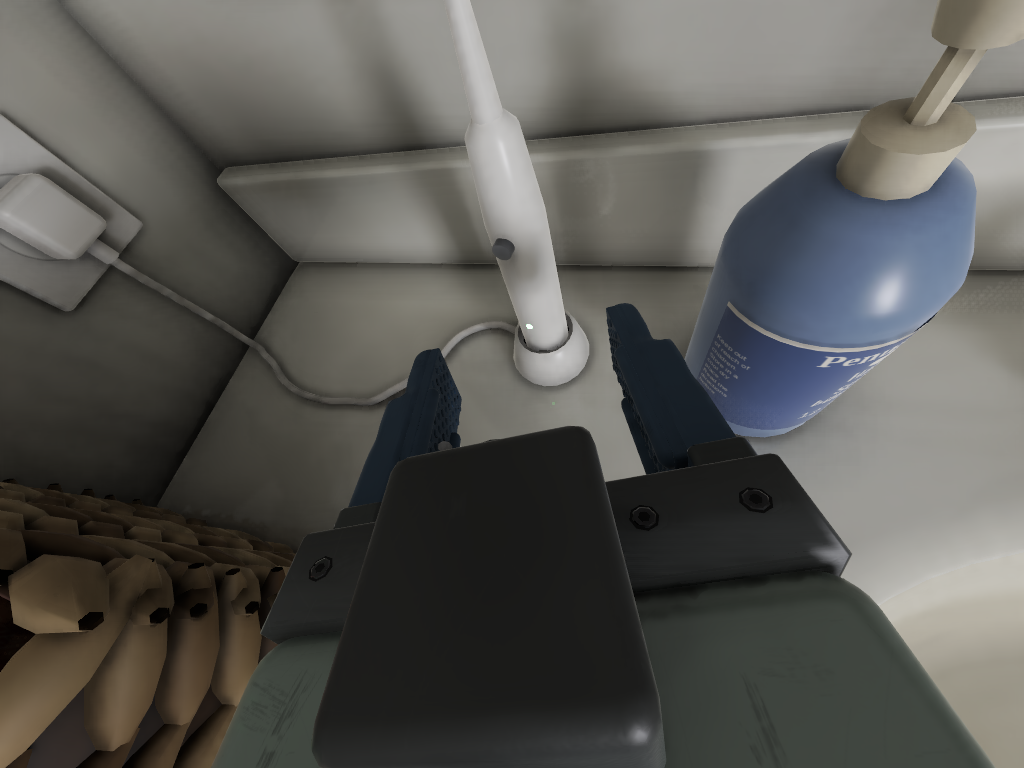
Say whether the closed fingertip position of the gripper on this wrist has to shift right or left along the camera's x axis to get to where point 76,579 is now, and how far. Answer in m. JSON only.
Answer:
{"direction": "left", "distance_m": 0.113}

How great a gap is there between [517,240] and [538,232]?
11mm

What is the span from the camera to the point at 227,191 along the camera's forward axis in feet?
1.117

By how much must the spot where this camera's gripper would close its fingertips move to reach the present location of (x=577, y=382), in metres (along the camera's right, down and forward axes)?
(0.041, 0.010, 0.121)

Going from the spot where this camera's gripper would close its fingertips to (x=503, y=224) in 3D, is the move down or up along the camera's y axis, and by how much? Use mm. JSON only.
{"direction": "up", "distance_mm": 60}

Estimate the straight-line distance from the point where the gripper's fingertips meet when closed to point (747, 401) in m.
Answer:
0.121

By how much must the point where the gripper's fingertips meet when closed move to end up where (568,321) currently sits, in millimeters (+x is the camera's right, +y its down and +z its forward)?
(33, -32, 110)

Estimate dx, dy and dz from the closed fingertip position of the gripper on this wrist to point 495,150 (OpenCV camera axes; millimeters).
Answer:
(-13, -77, -13)

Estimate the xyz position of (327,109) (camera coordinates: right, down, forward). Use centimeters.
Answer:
(-13.1, -19.5, 27.3)

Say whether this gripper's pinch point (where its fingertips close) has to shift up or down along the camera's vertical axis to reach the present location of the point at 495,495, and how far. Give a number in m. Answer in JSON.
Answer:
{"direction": "down", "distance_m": 0.026}

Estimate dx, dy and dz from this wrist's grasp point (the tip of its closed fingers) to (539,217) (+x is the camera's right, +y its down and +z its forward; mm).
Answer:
(6, -64, 18)

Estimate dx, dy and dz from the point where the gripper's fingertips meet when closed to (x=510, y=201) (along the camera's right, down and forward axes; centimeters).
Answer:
(-0.7, -6.6, 0.5)

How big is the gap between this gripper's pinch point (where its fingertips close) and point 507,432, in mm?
125

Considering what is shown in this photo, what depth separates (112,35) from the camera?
260 millimetres

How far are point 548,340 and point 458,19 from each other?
0.163 m

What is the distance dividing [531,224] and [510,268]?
2.8 centimetres

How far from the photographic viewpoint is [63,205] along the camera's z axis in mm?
237

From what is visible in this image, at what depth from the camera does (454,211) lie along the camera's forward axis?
0.302m

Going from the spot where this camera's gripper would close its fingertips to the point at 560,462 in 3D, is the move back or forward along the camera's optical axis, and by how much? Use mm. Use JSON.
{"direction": "back", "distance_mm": 107}

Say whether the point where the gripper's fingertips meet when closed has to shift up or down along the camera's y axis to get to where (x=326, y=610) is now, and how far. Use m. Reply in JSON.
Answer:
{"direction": "down", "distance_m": 0.051}
